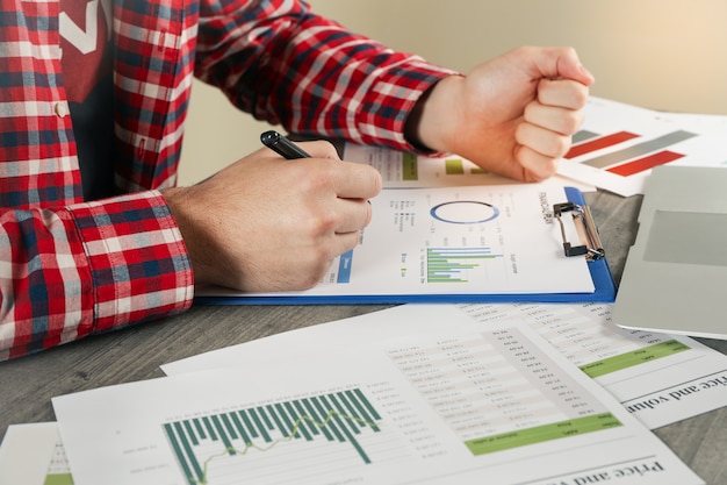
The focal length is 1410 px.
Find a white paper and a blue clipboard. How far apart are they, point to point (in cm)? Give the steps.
White paper: pixel (455, 245), depth ≈ 90.9 cm
Blue clipboard: pixel (393, 299), depth ≈ 84.3 cm
Difference across the image ≈ 5.3 cm
Depth difference = 90.9 − 84.3 = 6.6 cm
Total distance = √(difference across the image² + depth difference²) = √(5.3² + 6.6²) = 8.5 cm
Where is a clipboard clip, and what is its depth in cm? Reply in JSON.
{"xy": [582, 232], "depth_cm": 92.2}
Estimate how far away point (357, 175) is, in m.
0.881
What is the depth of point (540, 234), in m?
0.922
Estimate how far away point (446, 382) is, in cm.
75.4
